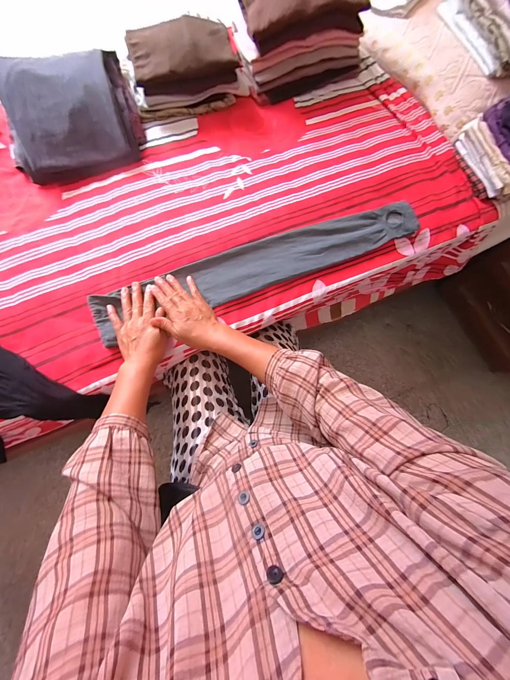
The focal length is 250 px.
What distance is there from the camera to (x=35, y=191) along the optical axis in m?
0.571

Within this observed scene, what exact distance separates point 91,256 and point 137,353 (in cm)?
25.7

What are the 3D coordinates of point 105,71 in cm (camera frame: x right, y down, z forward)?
(-31.8, -56.9, 53.4)

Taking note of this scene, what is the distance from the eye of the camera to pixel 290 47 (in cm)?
58.1

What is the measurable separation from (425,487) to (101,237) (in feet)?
2.210

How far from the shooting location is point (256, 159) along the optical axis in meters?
0.612

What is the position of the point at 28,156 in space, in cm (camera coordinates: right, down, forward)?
(-47.5, -38.6, 52.8)

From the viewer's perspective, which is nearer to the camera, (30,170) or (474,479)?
(474,479)

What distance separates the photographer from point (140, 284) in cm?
51.4

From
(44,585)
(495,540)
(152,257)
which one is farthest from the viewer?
(152,257)

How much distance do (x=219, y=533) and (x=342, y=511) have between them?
0.122 m

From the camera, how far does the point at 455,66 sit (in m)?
0.584

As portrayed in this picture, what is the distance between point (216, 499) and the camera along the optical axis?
281mm

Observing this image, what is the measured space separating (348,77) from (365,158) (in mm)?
290

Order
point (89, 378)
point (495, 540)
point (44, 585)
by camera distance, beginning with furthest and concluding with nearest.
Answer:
point (89, 378) > point (44, 585) > point (495, 540)

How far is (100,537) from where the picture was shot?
0.836 ft

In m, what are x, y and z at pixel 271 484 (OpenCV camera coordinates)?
(0.018, 0.152, 0.264)

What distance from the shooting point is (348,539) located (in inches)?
8.14

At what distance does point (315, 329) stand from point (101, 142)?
825 mm

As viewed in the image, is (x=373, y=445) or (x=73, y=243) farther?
(x=73, y=243)

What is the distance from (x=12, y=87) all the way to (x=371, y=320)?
1.157 m

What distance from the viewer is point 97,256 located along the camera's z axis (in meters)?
0.535

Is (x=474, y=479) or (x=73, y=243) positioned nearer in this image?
(x=474, y=479)
